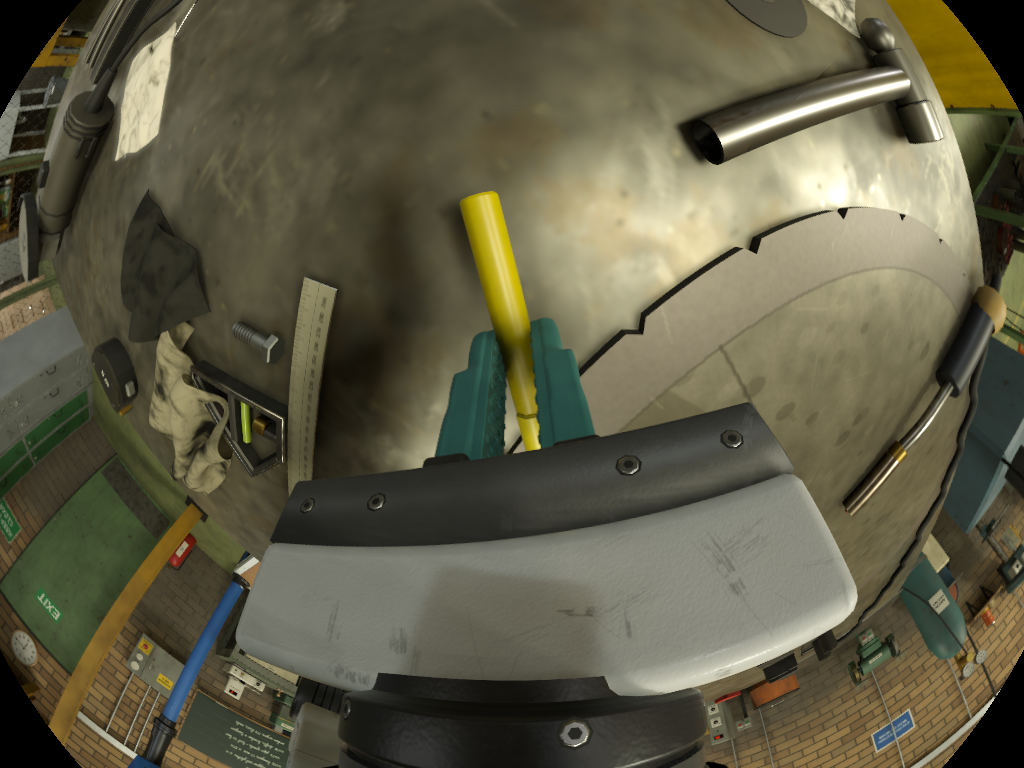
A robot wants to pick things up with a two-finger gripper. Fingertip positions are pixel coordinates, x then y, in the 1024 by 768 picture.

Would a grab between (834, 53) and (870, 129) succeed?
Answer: Yes

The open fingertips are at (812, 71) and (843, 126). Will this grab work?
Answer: Yes

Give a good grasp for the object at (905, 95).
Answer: [[806, 66], [844, 131]]

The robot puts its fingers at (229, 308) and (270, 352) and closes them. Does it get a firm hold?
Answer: No

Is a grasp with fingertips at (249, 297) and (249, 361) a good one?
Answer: Yes

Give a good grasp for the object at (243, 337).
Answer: [[265, 364], [269, 311]]

